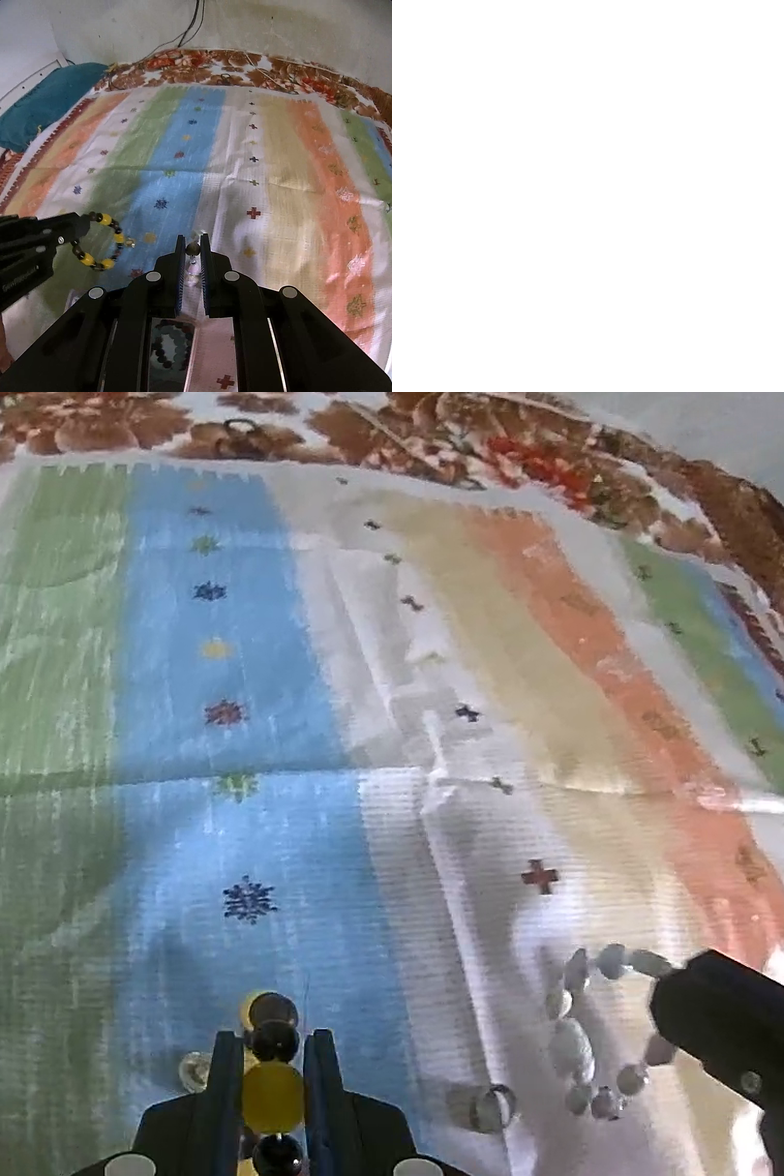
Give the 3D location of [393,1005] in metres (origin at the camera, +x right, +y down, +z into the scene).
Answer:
(0.002, 0.090, 0.251)

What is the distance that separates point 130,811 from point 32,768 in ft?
0.194

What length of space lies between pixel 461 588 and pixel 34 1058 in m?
0.441

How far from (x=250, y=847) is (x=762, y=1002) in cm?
21.8

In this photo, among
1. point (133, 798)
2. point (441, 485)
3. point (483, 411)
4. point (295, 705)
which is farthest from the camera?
point (483, 411)

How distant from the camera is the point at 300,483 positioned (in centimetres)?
55.7

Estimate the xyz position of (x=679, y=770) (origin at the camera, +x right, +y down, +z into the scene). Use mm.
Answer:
(209, -17, 431)

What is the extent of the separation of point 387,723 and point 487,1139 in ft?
0.729

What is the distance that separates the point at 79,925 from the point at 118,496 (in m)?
0.395

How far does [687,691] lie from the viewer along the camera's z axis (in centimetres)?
53.4

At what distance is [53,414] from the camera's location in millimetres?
547

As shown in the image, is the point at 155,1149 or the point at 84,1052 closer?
the point at 155,1149

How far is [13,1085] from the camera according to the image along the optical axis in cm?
17.9

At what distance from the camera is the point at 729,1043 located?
0.124 meters

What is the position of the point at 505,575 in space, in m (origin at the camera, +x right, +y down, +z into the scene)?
(0.105, -0.187, 0.542)

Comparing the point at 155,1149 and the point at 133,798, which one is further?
the point at 133,798

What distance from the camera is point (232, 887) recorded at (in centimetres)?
26.6

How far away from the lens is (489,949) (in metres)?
0.282

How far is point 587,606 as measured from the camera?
564 millimetres

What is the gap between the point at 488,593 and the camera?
50.5cm

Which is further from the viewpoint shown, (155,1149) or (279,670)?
(279,670)

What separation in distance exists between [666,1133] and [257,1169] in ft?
0.758

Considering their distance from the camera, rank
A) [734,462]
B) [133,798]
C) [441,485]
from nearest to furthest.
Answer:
[133,798] → [441,485] → [734,462]
